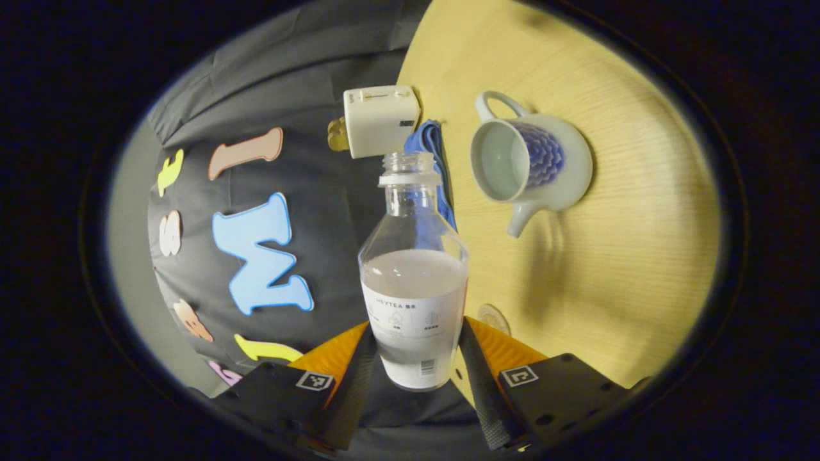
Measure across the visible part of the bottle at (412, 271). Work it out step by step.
Actual span ≈ 5.4 cm
Opposite edges: (360, 270), (466, 273)
Apparent span = √((466 − 360)² + (273 − 270)²) = 106 px
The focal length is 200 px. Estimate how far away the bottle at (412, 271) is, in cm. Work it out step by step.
Distance from the camera = focal length × actual span / apparent span = 200 × 5.4 / 106 = 10.2 cm
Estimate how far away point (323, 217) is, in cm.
52.2
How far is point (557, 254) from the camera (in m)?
0.159
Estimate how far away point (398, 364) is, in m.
0.112
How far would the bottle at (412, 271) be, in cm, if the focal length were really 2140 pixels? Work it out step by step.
Distance from the camera = focal length × actual span / apparent span = 2140 × 5.4 / 106 = 109.0 cm
